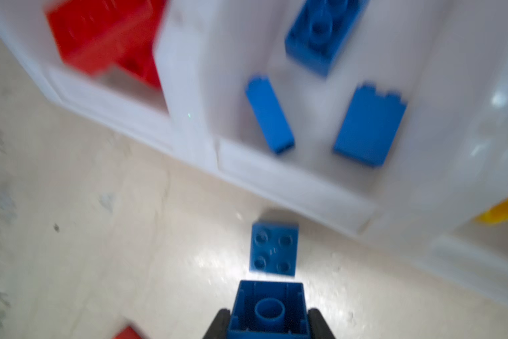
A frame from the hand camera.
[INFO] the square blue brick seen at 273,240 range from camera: 151 millimetres
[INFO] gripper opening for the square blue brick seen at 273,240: 31 millimetres
